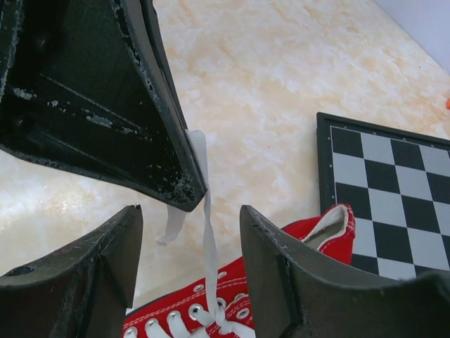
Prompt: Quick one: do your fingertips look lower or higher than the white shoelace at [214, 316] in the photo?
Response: The fingertips are higher in the photo.

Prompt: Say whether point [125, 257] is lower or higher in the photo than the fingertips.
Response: Point [125, 257] is lower in the photo.

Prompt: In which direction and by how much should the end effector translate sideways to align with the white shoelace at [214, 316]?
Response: To line the gripper up with the white shoelace at [214, 316], it needs to move 15 mm right.

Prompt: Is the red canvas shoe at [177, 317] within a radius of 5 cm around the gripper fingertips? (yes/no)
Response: no

